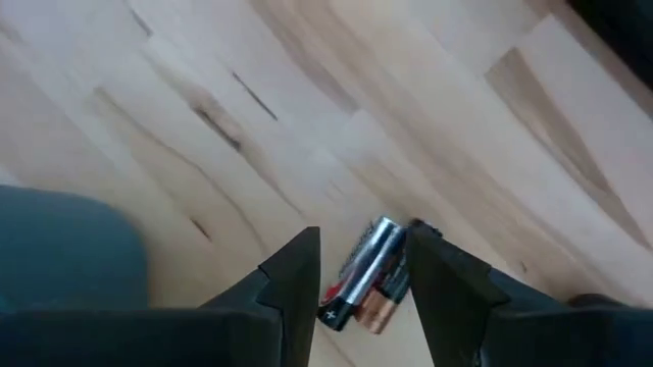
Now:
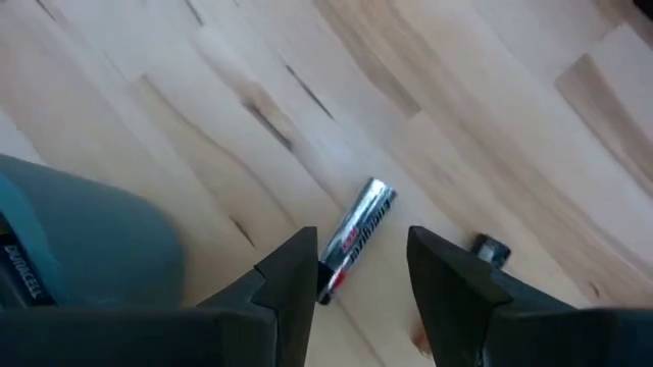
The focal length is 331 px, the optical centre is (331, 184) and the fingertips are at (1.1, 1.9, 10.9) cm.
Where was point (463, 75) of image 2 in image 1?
[399, 74]
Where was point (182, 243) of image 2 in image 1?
[145, 246]
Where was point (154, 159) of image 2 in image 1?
[115, 167]
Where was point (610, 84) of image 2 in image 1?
[537, 74]
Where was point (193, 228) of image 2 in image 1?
[155, 231]
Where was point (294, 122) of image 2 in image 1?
[241, 125]
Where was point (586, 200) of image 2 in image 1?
[516, 186]
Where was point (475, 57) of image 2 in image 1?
[411, 55]
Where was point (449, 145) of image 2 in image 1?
[387, 140]
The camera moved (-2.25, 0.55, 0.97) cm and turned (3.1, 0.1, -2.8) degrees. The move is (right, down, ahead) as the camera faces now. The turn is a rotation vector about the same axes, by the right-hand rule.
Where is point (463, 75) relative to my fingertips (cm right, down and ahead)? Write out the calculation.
Same point in image 1: (399, 74)
Lens distortion: small
Without the rotation = (399, 74) rotated by (-3.1, -0.1, 2.8) degrees = (402, 97)
Disparity in x = 402 − 463 = -61 px
Pixels from centre = 402 − 331 = 71 px
Depth = (focal length × move right − pixels from centre × move ahead) ÷ disparity = (331 × (-2.25) − 71 × 0.97) ÷ (-61) = (-744.75 − 68.87) ÷ (-61) = -813.62 ÷ (-61) = 13.3 cm
Right of the camera = (x − centre x) × depth ÷ focal length = (463 − 331) × 13.3 ÷ 331 = 5.3 cm
Down from the camera = (y − centre y) × depth ÷ focal length = (75 − 184) × 13.3 ÷ 331 = -4.4 cm
From the fingertips = (right, down, depth) − fingertips = (5.3, -4.4, 13.3) − (1.1, 1.9, 10.9) = (4.2, -6.3, 2.4) cm
Between the fingers? no
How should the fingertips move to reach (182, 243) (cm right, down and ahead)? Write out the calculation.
Same point in image 1: (145, 246)
Lens distortion: small
Without the rotation = (145, 246) rotated by (-3.1, -0.1, 2.8) degrees = (139, 255)
Disparity in x = 139 − 182 = -43 px
Pixels from centre = 139 − 331 = -192 px
Depth = (focal length × move right − pixels from centre × move ahead) ÷ disparity = (331 × (-2.25) − (-192) × 0.97) ÷ (-43) = (-744.75 − (-186.24)) ÷ (-43) = -558.51 ÷ (-43) = 13.0 cm
Right of the camera = (x − centre x) × depth ÷ focal length = (182 − 331) × 13.0 ÷ 331 = -5.9 cm
Down from the camera = (y − centre y) × depth ÷ focal length = (243 − 184) × 13.0 ÷ 331 = 2.3 cm
From the fingertips = (right, down, depth) − fingertips = (-5.9, 2.3, 13.0) − (1.1, 1.9, 10.9) = (-7.0, 0.4, 2.1) cm
Between the fingers? no
